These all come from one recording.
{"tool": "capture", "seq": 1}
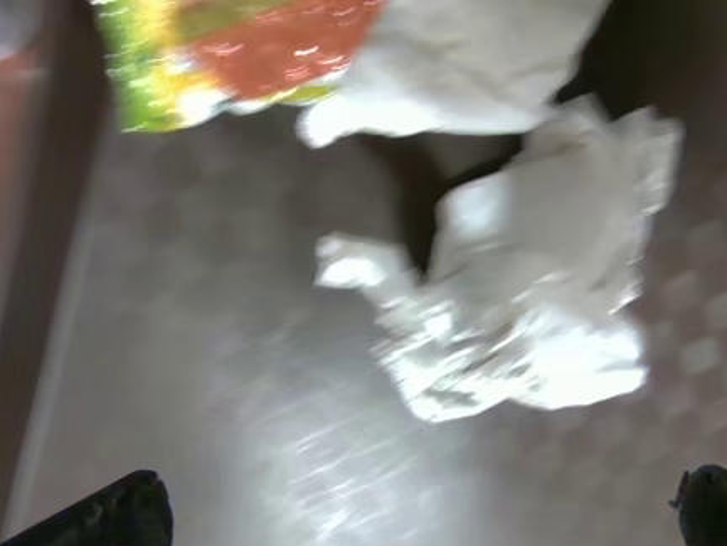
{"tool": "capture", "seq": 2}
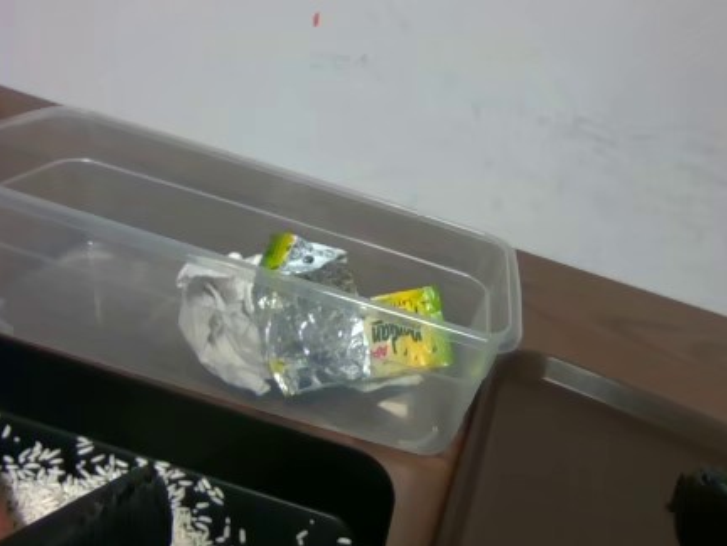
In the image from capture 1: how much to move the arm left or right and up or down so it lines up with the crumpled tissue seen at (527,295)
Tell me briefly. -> Approximately 1.0 in to the right and 0.7 in up.
